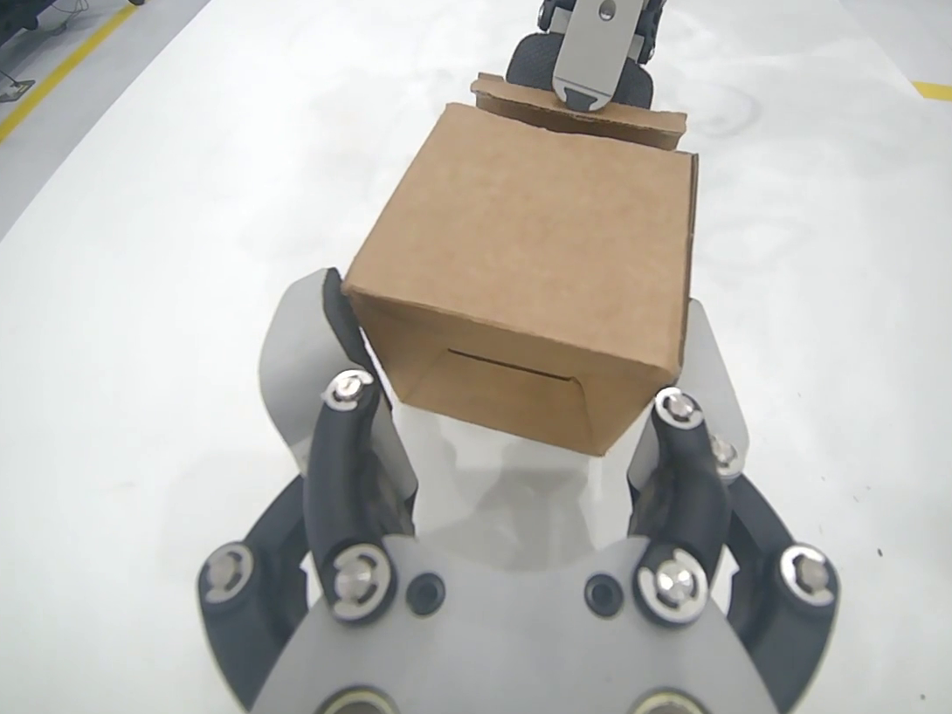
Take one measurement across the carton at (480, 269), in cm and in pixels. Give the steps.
Actual size ~ 7.8 cm
Opposite edges: (362, 243), (685, 314)
Apparent size = sqrt((685 - 362)**2 + (314 - 243)**2) = 331 px
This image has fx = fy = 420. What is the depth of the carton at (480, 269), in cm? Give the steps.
Depth = focal length * actual size / apparent size = 420 * 7.8 / 331 = 9.9 cm
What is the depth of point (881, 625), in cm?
12.7
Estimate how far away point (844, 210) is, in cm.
23.3
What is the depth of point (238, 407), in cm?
16.0
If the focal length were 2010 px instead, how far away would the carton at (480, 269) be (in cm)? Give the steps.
Depth = focal length * actual size / apparent size = 2010 * 7.8 / 331 = 47.4 cm
